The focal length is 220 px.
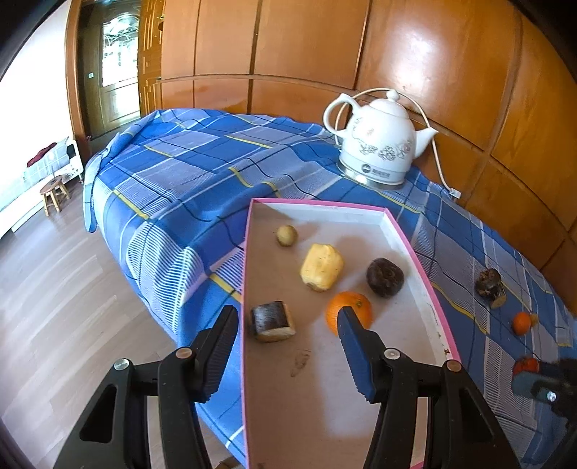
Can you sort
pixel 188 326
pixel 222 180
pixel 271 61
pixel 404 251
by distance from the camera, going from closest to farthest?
pixel 188 326 → pixel 404 251 → pixel 222 180 → pixel 271 61

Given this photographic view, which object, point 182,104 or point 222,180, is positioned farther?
point 182,104

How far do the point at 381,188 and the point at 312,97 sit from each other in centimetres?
38.8

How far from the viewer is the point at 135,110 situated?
8.590 ft

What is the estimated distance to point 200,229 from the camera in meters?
0.256

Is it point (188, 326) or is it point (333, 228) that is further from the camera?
point (333, 228)

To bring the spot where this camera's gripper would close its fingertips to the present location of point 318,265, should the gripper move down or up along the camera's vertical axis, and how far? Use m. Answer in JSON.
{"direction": "up", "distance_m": 0.021}

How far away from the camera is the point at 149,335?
636 millimetres

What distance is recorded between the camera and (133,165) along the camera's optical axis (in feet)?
1.235

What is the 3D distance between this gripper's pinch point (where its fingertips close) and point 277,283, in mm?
85

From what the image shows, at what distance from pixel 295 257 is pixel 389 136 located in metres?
0.283

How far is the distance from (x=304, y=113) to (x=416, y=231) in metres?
0.515

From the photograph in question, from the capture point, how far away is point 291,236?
24.0cm

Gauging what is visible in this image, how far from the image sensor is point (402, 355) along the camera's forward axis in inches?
2.79

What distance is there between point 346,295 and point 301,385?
0.082 meters

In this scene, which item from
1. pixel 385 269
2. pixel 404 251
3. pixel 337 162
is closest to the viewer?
pixel 385 269

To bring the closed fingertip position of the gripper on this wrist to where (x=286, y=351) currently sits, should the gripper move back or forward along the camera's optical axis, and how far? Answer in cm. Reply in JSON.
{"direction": "forward", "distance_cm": 3.9}

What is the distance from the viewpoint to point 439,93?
33.0 cm

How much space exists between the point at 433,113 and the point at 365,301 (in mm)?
517

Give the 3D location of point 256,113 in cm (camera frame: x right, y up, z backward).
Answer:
(-10.9, 50.0, -68.5)

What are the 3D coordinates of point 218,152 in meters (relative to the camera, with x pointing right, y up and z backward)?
(-0.149, 0.215, -0.432)

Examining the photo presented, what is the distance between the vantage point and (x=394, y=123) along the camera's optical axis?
1.032 feet

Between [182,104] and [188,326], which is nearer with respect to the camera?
[188,326]

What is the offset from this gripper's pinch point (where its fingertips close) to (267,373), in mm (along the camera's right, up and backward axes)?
(-15, -60, -24)

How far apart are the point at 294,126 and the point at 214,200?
0.451m

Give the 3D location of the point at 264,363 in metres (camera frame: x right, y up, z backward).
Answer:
(-0.018, -0.089, -0.160)

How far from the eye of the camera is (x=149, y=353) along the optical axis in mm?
592
